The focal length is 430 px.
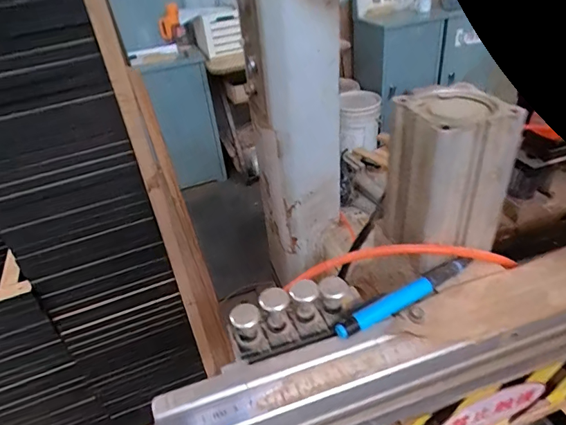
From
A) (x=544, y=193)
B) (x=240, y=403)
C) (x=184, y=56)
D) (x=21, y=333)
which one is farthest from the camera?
(x=184, y=56)

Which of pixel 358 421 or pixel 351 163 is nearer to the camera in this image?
pixel 358 421

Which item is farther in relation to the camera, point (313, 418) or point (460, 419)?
point (460, 419)

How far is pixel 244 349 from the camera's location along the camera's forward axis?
28.7 centimetres

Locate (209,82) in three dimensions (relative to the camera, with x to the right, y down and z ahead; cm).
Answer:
(-48.6, -86.1, 281.4)

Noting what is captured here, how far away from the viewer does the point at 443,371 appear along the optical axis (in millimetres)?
307

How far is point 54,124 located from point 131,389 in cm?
51.5

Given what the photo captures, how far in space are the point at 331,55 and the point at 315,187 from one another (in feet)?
0.92

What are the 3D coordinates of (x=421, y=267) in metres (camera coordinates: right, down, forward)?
(0.106, 0.042, 0.327)

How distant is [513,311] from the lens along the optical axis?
0.30 m

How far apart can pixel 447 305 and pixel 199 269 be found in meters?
0.45

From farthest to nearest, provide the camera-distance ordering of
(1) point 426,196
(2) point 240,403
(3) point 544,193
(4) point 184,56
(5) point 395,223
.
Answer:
(4) point 184,56, (3) point 544,193, (5) point 395,223, (1) point 426,196, (2) point 240,403

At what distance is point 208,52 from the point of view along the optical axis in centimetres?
249.2

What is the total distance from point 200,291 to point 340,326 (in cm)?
44.9

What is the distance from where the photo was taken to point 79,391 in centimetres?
74.7

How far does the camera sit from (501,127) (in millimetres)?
270

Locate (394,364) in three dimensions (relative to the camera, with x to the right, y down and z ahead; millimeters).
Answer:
(74, 101, 283)

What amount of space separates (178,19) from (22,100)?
2018 millimetres

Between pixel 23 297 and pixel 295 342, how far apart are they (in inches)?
19.66

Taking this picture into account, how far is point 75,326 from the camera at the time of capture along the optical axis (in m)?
0.66

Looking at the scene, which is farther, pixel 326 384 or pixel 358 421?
pixel 358 421

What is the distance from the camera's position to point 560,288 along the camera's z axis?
12.08 inches

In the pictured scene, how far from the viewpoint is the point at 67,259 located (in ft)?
2.00
